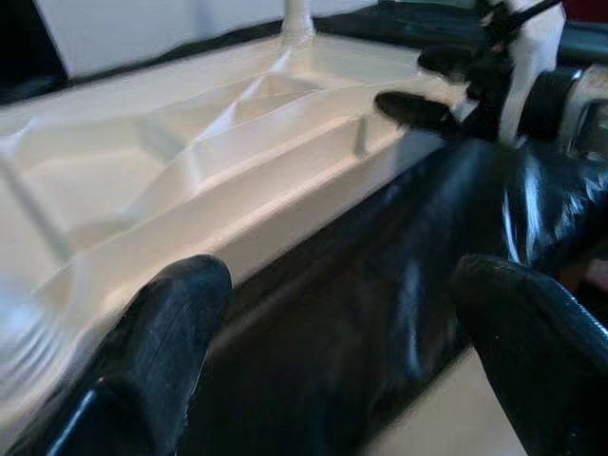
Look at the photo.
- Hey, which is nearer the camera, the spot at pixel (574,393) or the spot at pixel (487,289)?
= spot at pixel (574,393)
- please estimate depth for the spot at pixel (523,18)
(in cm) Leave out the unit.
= 24.1
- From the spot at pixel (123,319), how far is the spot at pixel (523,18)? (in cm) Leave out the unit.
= 28.2
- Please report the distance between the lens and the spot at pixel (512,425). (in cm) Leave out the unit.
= 7.6
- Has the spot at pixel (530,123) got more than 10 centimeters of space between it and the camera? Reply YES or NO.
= YES
